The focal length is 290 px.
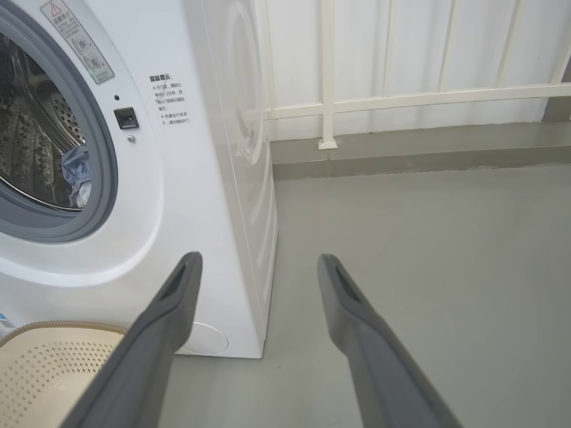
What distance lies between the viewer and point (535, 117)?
112.0 cm

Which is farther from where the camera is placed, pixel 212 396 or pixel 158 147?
pixel 212 396

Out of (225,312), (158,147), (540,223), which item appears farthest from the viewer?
(540,223)

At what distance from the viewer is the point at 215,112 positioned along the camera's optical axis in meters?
0.289

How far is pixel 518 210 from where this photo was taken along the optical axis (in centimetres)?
84.0

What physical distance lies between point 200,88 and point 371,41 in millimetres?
884

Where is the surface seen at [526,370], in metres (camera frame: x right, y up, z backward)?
(0.372, -0.242, -0.480)

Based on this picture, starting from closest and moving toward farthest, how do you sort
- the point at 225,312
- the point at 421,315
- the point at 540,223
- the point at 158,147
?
the point at 158,147 → the point at 225,312 → the point at 421,315 → the point at 540,223

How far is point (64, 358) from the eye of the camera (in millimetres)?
489

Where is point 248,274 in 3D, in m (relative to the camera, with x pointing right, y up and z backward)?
(-0.052, -0.088, -0.417)

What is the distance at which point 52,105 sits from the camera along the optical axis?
0.557 m

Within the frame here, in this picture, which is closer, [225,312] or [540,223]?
[225,312]

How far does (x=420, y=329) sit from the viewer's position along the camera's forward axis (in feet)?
1.825

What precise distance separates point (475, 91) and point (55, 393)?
4.544 ft

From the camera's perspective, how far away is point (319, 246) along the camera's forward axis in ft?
2.559

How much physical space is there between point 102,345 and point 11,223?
0.248 meters

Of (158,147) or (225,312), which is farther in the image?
(225,312)

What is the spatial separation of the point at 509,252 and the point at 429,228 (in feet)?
0.564

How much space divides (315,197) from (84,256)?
2.391ft

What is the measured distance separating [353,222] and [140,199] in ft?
2.098

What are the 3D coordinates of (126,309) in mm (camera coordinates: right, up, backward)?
(-253, -153, -441)

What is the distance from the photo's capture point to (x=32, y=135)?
53.4 cm

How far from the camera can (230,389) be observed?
477 mm
